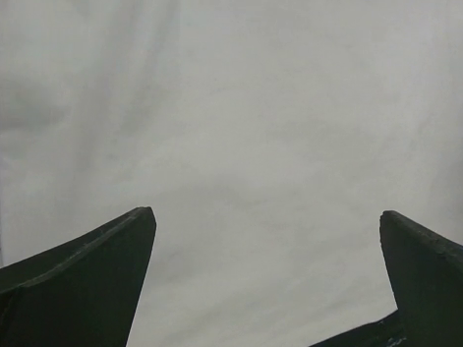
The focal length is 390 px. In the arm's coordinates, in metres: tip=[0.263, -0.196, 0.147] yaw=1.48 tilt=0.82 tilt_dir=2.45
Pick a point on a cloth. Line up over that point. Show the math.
Cloth: at (273, 89)
Going straight down, the gripper lands at: (168, 161)
Offset right in the image ≈ 0.079 m
Offset up in the image ≈ 0.045 m
Image right, in the arm's axes = (cos(yaw), sin(yaw)) = (cos(1.48), sin(1.48)) = (0.091, 0.996)
Image up, in the arm's axes = (-sin(yaw), cos(yaw)) = (-0.996, 0.091)
Move = offset right · image right + offset up · image up = 0.079 · (0.091, 0.996) + 0.045 · (-0.996, 0.091) = (-0.038, 0.083) m
New position = tip + move = (0.263, -0.196) + (-0.038, 0.083) = (0.225, -0.113) m
Distance to move = √((-0.038)² + 0.083²) = 0.091 m
Lined up to begin with (within 0.02 m)? 0.091 ≥ 0.02, so no
